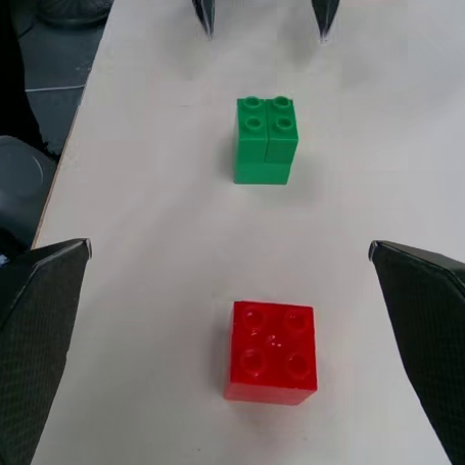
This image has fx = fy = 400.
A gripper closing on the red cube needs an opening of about 3 cm.
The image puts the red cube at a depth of 15 cm.
